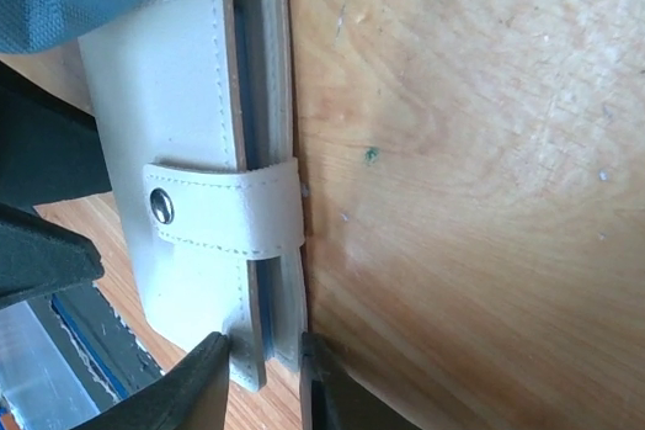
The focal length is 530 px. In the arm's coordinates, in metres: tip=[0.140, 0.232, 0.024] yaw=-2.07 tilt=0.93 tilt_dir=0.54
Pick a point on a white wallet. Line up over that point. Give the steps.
White wallet: at (190, 75)
Spot straight below the gripper: (263, 345)
Error right in the image: about -0.014 m
Error up in the image: about 0.071 m
Image right, in the arm's axes = (cos(yaw), sin(yaw)) = (cos(-2.07), sin(-2.07)) = (-0.479, -0.878)
Image up, in the arm's axes = (-sin(yaw), cos(yaw)) = (0.878, -0.479)
Move = error right * image right + error up * image up = -0.014 * (-0.479, -0.878) + 0.071 * (0.878, -0.479) = (0.069, -0.022) m
Goal = tip + move = (0.140, 0.232) + (0.069, -0.022) = (0.209, 0.210) m
Length of the move = sqrt(0.069^2 + (-0.022)^2) = 0.072 m
Already lined up (within 0.02 m)? 0.072 >= 0.02, so no
